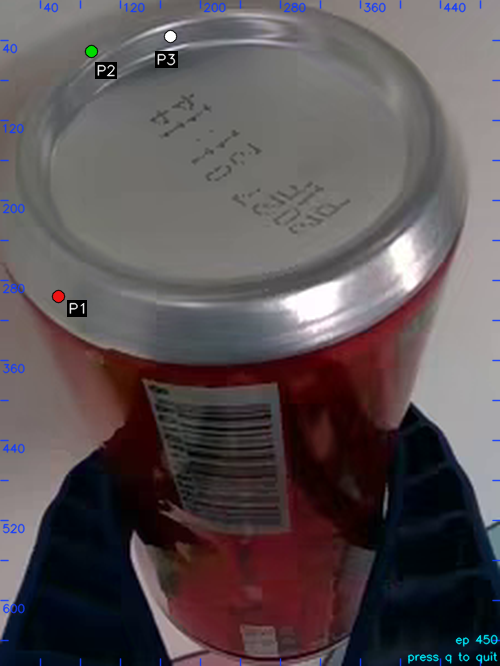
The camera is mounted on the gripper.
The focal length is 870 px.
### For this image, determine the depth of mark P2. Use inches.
4.0 inches

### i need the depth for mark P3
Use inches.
4.0 inches

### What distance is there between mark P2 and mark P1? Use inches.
1.3 inches

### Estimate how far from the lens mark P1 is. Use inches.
3.4 inches

